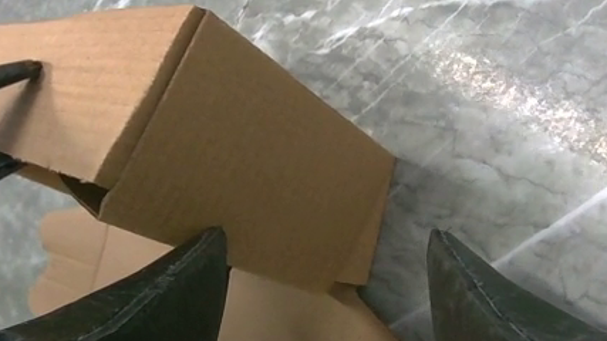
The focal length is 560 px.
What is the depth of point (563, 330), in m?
0.08
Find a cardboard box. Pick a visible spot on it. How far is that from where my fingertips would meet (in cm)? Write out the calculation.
Where the fingertips would meet: pixel (324, 242), depth ≈ 14.9 cm
Cardboard box: pixel (178, 132), depth ≈ 13.1 cm
Forward = object depth − fingertip depth = 13.1 − 14.9 = -1.8 cm
Right of the fingertips ≈ -3.3 cm
Down from the fingertips ≈ -2.8 cm
Straight-line distance = √(forward² + right² + down²) = √((-1.8)² + (-3.3)² + (-2.8)²) = 4.7 cm
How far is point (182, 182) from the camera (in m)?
0.14
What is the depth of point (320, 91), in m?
0.23
